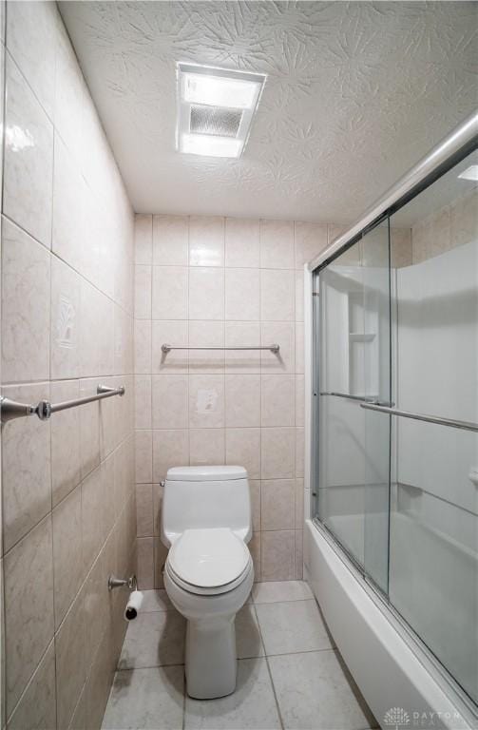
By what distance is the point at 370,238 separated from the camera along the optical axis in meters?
1.33

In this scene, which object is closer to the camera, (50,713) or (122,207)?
(50,713)

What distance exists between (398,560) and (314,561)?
687 millimetres

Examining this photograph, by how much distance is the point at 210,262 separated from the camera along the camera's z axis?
1897 mm

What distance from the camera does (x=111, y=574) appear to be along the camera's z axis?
1.29 m

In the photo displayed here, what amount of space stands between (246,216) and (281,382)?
3.26 feet

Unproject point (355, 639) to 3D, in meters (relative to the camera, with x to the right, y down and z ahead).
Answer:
(0.44, 1.03, 1.23)

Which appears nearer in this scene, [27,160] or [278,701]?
[27,160]

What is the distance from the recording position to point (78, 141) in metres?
0.96

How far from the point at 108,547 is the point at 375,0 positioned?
1854 mm

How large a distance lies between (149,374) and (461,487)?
5.01 feet

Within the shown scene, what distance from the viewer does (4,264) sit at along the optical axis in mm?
590

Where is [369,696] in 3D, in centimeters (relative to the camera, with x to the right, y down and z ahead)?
(45, 113, 112)

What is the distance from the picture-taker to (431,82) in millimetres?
1015

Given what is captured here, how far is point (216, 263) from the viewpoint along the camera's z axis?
1.90 metres

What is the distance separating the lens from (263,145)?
51.4 inches

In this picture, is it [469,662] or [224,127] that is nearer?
[469,662]

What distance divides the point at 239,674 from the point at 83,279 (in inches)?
65.0

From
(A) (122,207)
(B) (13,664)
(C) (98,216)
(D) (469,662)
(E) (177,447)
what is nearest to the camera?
(B) (13,664)

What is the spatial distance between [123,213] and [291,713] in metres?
2.17

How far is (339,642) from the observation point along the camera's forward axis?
4.49 feet

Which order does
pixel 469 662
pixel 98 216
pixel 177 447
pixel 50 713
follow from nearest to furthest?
pixel 50 713
pixel 469 662
pixel 98 216
pixel 177 447

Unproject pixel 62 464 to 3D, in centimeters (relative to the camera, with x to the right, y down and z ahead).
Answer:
(-45, 26, 84)
